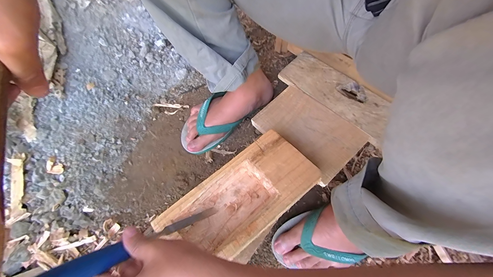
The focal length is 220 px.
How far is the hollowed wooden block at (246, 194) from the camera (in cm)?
35.2
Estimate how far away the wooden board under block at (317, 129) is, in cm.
42.8
